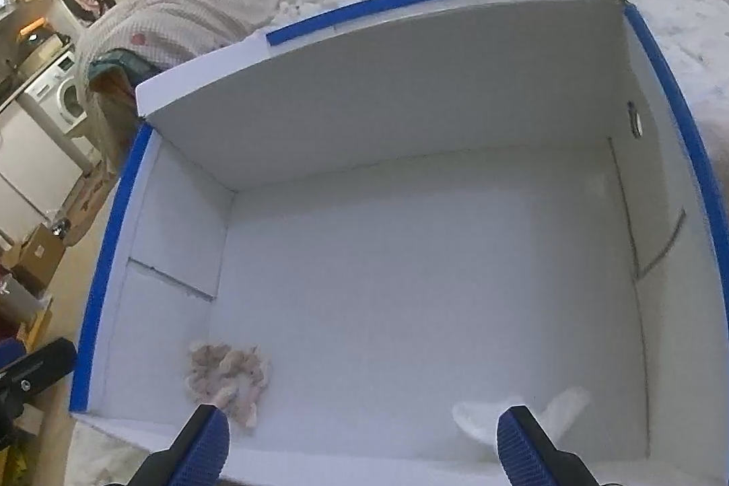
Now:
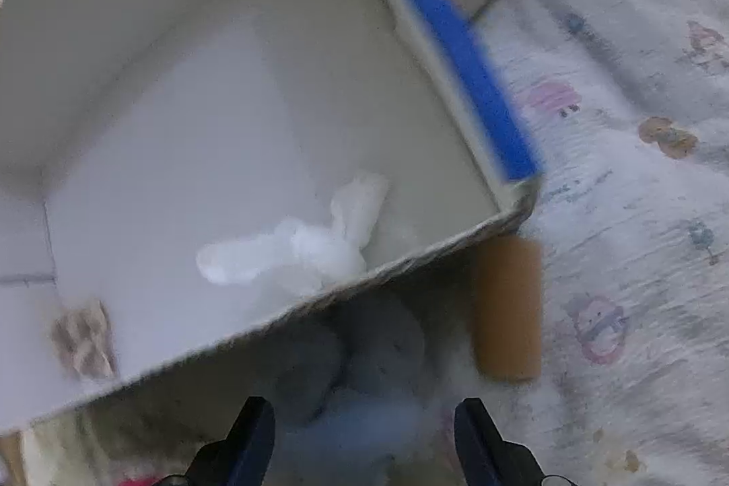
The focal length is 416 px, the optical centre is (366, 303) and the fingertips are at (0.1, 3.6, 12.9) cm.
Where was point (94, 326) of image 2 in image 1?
[256, 376]
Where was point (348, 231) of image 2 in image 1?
[555, 427]
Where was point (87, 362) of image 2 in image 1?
[228, 401]
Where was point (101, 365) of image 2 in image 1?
[243, 411]
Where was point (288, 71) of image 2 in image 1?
[545, 268]
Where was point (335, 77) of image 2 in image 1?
[581, 297]
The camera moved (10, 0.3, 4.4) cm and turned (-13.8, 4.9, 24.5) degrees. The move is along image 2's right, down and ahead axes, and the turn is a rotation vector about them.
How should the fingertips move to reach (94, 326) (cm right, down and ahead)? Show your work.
Match in image 1: (256, 376)
Lens distortion: too large to triangulate
Depth ≈ 24.6 cm
Right of the camera ≈ -19.1 cm
Down from the camera ≈ 1.6 cm
From the fingertips = (right, down, depth) − fingertips = (-19.1, 1.6, 24.6) − (0.1, 3.6, 12.9) = (-19.2, -2.0, 11.7) cm
Is that point where the fingertips would close? no
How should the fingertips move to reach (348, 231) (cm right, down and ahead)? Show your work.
Match in image 1: (555, 427)
Lens distortion: too large to triangulate
Depth ≈ 17.3 cm
Right of the camera = (x − centre x) × depth / focal length = (348 − 366) × 17.3 / 416 = -0.7 cm
Down from the camera = (y − centre y) × depth / focal length = (231 − 303) × 17.3 / 416 = -3.0 cm
From the fingertips = (right, down, depth) − fingertips = (-0.7, -3.0, 17.3) − (0.1, 3.6, 12.9) = (-0.8, -6.6, 4.4) cm
Is that point where the fingertips would close? no
